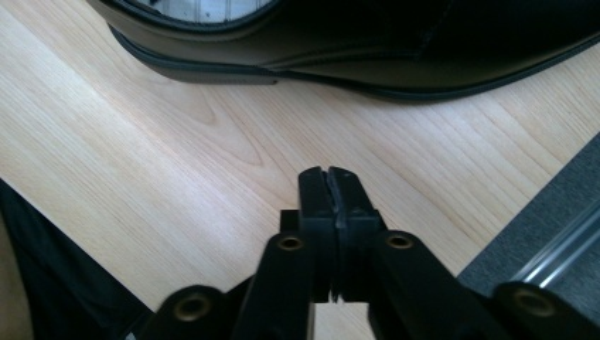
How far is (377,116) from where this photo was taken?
0.192m

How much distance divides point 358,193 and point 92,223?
7.37 inches

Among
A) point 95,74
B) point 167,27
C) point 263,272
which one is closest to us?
point 263,272

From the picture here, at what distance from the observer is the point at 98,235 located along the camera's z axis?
0.198m

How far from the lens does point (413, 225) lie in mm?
196

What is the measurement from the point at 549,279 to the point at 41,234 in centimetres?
108.3

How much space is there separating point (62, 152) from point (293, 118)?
0.489 ft

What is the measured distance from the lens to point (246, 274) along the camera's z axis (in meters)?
0.199

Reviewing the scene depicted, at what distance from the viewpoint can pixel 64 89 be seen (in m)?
0.193

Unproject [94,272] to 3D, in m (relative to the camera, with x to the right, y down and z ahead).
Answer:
(-0.138, 0.069, 0.206)

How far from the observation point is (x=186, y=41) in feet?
0.401

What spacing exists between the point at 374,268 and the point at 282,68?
112mm

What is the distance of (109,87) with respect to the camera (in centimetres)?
19.2

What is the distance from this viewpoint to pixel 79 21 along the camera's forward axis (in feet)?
0.623

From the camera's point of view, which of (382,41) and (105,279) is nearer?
(382,41)

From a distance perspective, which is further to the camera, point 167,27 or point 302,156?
point 302,156

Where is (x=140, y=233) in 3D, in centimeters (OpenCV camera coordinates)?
(-10.3, 4.1, 19.8)

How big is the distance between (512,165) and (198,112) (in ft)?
0.659

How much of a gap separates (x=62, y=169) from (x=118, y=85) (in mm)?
65

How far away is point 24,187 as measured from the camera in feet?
0.645

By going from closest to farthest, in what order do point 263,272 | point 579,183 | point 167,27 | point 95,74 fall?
point 263,272
point 167,27
point 95,74
point 579,183

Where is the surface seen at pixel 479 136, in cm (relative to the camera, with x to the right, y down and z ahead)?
(11.3, -2.1, 19.2)

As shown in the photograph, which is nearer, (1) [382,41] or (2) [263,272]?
(2) [263,272]
